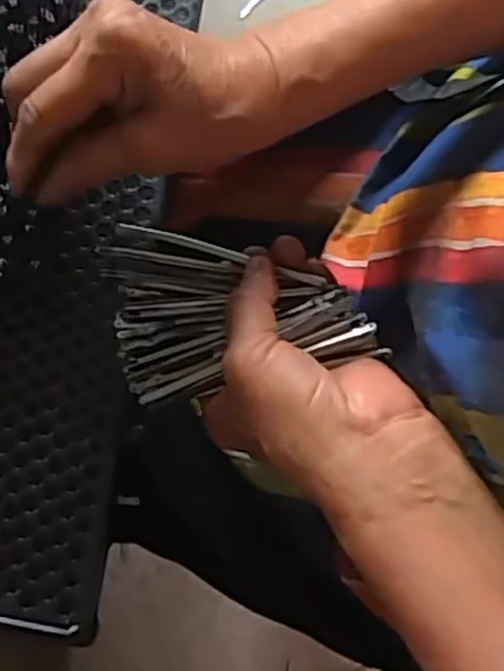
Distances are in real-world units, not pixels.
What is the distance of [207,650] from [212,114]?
0.81 metres

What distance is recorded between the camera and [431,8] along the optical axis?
1.010ft

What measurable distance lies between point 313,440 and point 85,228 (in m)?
0.16

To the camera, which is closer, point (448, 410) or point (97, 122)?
point (97, 122)

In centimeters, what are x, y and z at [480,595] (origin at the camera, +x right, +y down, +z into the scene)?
(7.8, 8.9, 29.2)

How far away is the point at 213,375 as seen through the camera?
1.142 ft

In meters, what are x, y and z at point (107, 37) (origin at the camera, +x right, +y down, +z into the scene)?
(-0.054, -0.112, 0.264)

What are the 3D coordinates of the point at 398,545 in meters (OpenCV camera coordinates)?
(0.052, 0.074, 0.297)

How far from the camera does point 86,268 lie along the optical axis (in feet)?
1.24

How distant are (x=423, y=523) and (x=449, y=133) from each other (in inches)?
8.27

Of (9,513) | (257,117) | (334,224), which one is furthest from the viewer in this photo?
(334,224)

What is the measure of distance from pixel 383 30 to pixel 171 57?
0.09 metres

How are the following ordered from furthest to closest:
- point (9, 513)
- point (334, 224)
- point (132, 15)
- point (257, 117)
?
1. point (334, 224)
2. point (9, 513)
3. point (257, 117)
4. point (132, 15)

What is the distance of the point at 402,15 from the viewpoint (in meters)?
0.31

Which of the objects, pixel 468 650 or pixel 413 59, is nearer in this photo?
pixel 468 650

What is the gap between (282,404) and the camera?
0.31 metres

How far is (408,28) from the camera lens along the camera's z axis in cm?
30.8

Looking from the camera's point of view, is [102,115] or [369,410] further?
[369,410]

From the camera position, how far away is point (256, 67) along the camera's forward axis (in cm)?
30.4

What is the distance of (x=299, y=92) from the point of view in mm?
308

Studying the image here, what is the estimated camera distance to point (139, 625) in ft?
3.14

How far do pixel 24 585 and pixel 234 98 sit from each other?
0.798 ft

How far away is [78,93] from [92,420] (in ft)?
0.54
